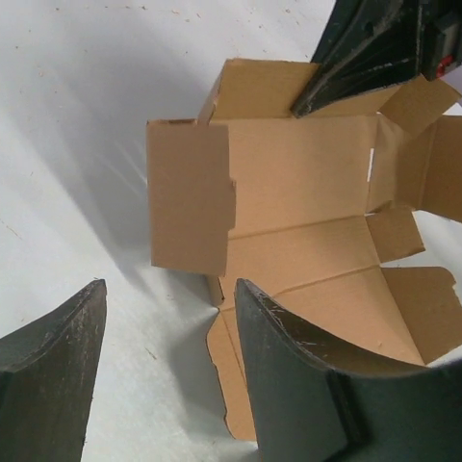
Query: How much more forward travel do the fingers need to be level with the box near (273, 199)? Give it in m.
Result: Roughly 0.139 m.
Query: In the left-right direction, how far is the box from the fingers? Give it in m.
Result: Right 0.083 m.
